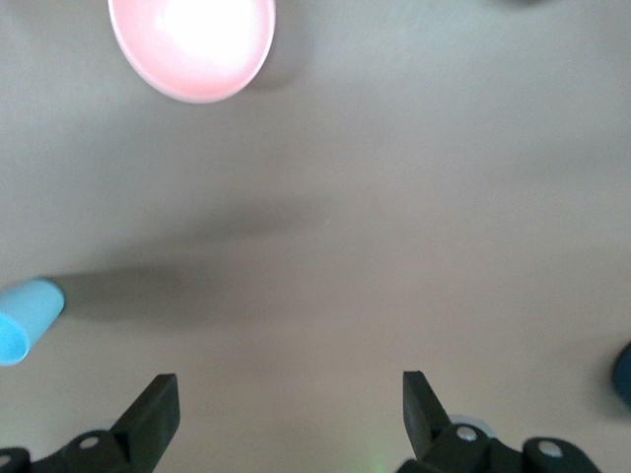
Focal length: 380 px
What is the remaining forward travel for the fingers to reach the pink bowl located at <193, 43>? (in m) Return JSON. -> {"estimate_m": 0.223}
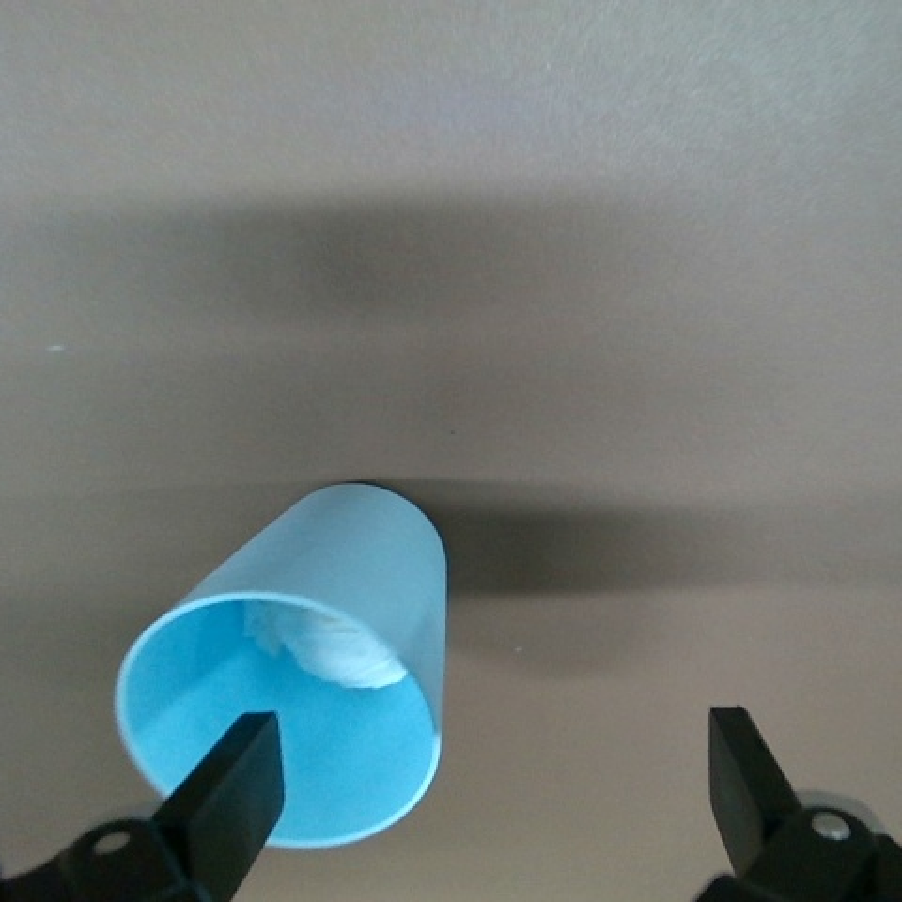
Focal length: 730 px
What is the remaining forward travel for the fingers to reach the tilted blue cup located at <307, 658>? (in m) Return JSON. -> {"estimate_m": 0.069}
